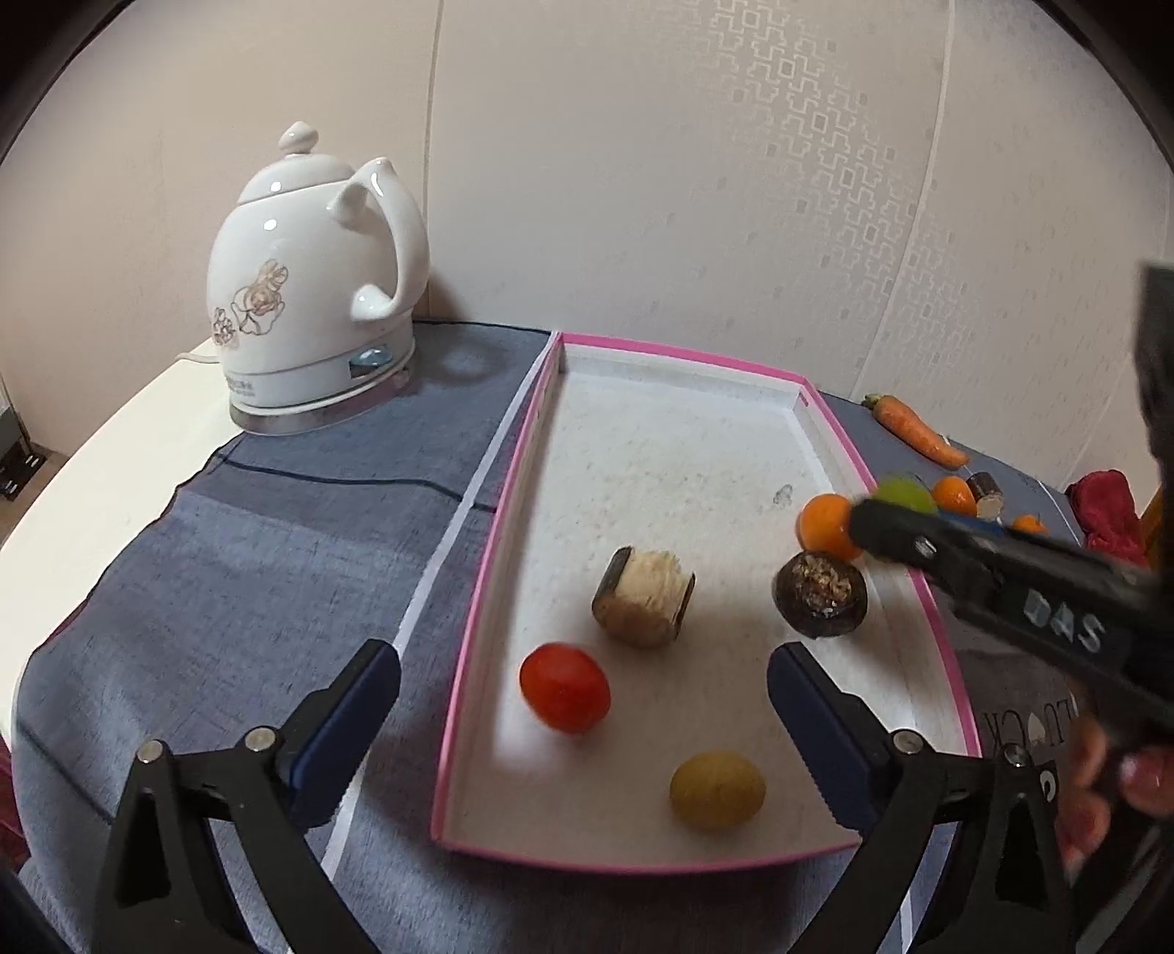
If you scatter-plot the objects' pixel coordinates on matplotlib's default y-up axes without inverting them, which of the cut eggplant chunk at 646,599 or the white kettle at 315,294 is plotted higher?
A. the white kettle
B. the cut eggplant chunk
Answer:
B.
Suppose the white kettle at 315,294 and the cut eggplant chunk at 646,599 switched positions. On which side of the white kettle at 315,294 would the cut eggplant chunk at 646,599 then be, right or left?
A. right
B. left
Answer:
B.
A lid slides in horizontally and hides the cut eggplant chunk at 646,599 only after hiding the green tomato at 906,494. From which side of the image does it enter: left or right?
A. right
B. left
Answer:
A.
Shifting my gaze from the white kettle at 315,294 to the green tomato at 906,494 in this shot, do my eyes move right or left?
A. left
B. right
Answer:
B.
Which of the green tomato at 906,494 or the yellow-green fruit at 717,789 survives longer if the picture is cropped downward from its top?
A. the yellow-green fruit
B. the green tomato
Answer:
A.
